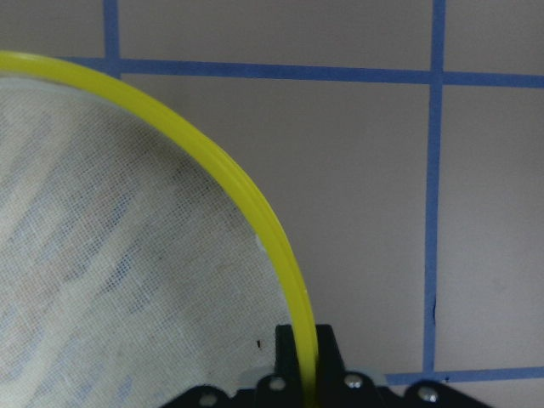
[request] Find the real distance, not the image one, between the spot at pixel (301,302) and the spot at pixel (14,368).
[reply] 0.119 m
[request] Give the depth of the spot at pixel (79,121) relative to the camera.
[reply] 0.140 m
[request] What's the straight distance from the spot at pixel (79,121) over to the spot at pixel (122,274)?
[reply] 0.060 m
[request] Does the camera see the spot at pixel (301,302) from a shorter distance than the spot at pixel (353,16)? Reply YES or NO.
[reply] YES
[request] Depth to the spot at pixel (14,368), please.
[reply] 0.153 m
